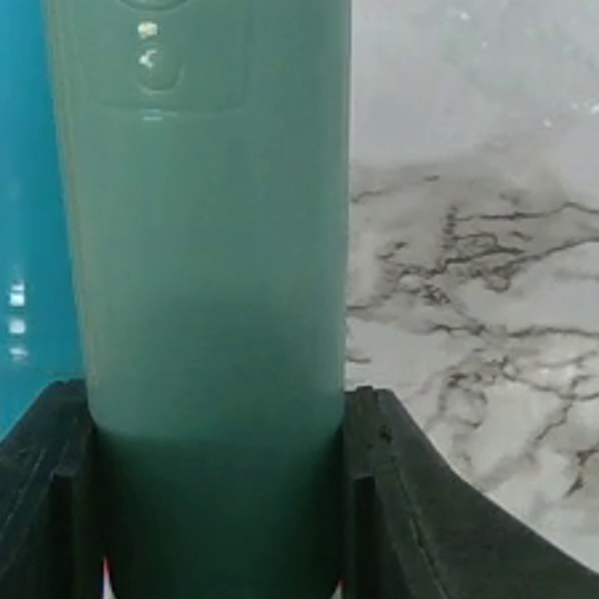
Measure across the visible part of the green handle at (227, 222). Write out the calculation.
Real span ≈ 3.0 cm
Opposite edges: (70, 222), (344, 222)
Span in pixels = 344 - 70 = 274 px
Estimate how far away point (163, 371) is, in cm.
11.5
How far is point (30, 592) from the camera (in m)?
0.090
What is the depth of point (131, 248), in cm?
11.1
